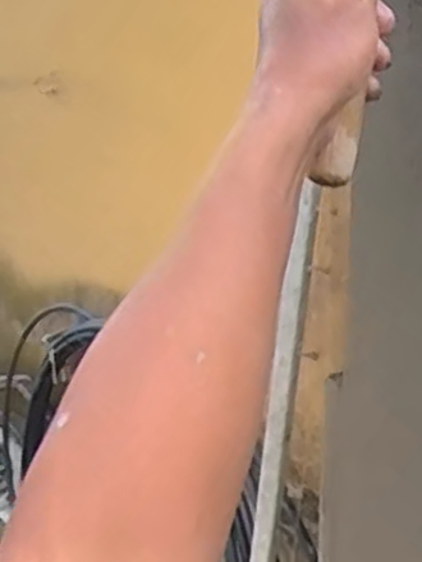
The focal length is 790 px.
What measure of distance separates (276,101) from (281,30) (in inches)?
1.83

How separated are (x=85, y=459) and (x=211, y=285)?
0.090 meters

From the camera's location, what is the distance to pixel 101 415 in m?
0.329

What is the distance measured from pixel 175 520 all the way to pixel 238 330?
8.2cm

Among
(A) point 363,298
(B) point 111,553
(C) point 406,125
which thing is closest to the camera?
(B) point 111,553

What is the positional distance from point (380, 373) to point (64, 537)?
43.5 centimetres

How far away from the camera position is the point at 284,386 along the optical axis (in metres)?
1.353

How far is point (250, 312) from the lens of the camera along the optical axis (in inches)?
14.03

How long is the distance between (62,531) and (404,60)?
0.422m

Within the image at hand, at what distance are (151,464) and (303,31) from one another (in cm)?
22.2

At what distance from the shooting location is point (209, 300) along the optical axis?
1.144ft

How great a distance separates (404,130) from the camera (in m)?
0.601

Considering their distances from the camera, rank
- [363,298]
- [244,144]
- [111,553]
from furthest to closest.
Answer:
1. [363,298]
2. [244,144]
3. [111,553]

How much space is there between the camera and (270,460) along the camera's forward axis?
1.405m

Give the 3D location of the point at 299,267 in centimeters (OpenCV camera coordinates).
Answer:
(14.7, -2.3, 128.8)

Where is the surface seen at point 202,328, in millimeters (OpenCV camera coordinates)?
(-3, 20, 343)

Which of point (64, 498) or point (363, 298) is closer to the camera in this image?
point (64, 498)

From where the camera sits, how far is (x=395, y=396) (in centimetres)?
68.3

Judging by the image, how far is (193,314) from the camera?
34.6 centimetres

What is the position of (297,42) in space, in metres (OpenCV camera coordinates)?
(0.044, -0.121, 0.389)

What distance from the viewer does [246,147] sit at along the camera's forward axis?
37.8 cm
